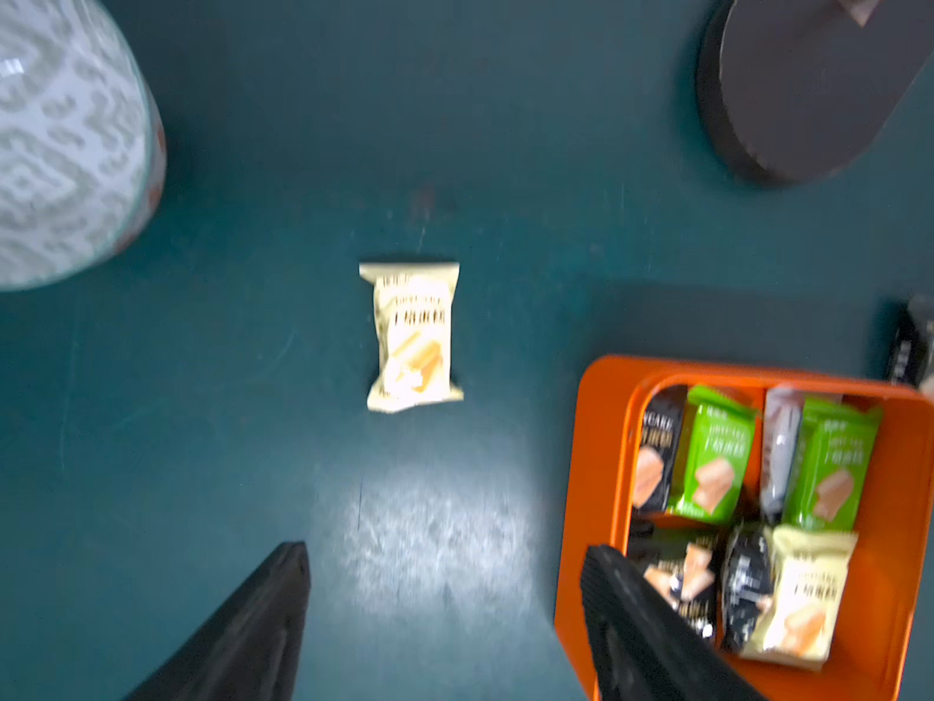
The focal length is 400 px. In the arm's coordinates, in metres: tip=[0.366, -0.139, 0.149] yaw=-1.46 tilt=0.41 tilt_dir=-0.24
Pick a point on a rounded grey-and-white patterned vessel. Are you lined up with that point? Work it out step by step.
Rounded grey-and-white patterned vessel: at (3, 141)
Spot straight below the gripper: (413, 418)
Gap right in the picture ≈ -0.145 m
Gap up in the picture ≈ 0.114 m
Picture right, in the arm's axes = (cos(yaw), sin(yaw)) = (cos(-1.46), sin(-1.46)) = (0.111, -0.994)
Picture up, in the arm's axes = (-sin(yaw), cos(yaw)) = (0.994, 0.111)
Move = gap right * picture right + gap up * picture up = -0.145 * (0.111, -0.994) + 0.114 * (0.994, 0.111) = (0.097, 0.157) m
New position = tip + move = (0.366, -0.139) + (0.097, 0.157) = (0.463, 0.018) m
Distance to move = sqrt(0.097^2 + 0.157^2) = 0.185 m
Lined up (within 0.02 m)? 0.185 >= 0.02, so no
